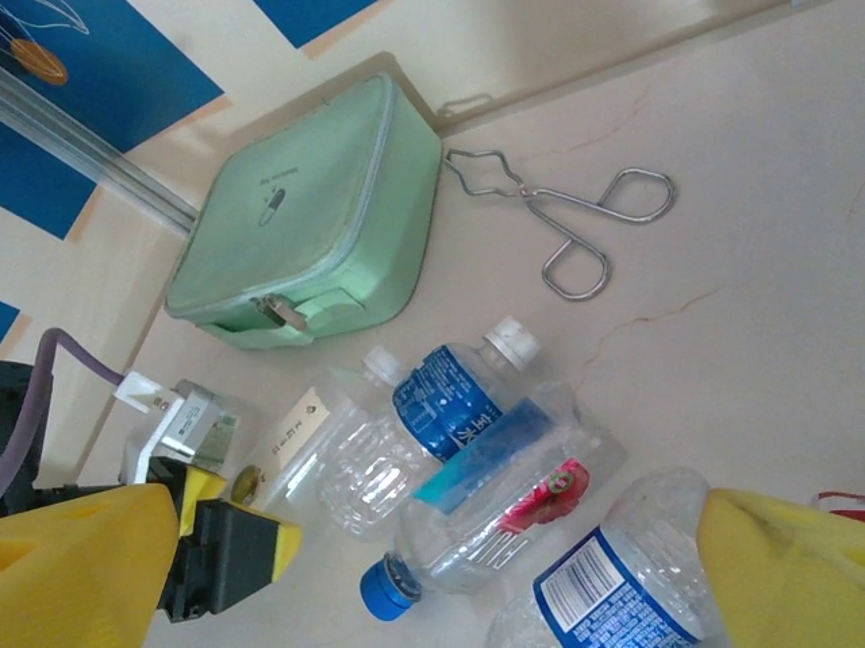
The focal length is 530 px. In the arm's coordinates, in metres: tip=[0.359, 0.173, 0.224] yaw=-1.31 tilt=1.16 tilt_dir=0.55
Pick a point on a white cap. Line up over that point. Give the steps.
White cap: at (514, 343)
Spot straight below the gripper: (659, 609)
Gap right in the picture ≈ -0.053 m
Gap up in the picture ≈ 0.143 m
Picture right, in the arm's axes = (cos(yaw), sin(yaw)) = (cos(-1.31), sin(-1.31)) = (0.258, -0.966)
Picture up, in the arm's axes = (-sin(yaw), cos(yaw)) = (0.966, 0.258)
Move = gap right × picture right + gap up × picture up = -0.053 × (0.258, -0.966) + 0.143 × (0.966, 0.258) = (0.124, 0.088) m
New position = tip + move = (0.359, 0.173) + (0.124, 0.088) = (0.483, 0.261) m
Distance to move = √(0.124² + 0.088²) = 0.152 m
Lined up before the move (within 0.02 m)? 0.152 ≥ 0.02, so no
